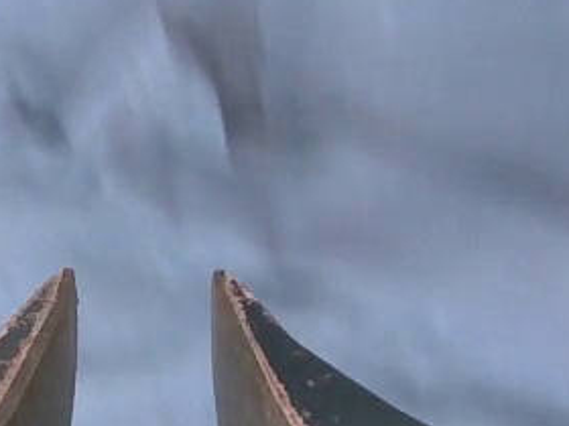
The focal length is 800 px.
Operator: What distance separates the point at x=122, y=305 from the camera, in millimetres?
Robot: 242 millimeters
Operator: The point at x=27, y=108 or the point at x=311, y=404, which one's closer?
Robot: the point at x=311, y=404
Operator: How far back from the lens is the point at x=98, y=88, in millimetres?
Robot: 239 millimeters
Operator: Can you measure the point at x=27, y=108 to the point at x=401, y=116, in millimetres?
Robot: 113 millimeters
Operator: In this picture, how far from the camera is the point at x=401, y=116, in millimetres?
Robot: 231 millimeters
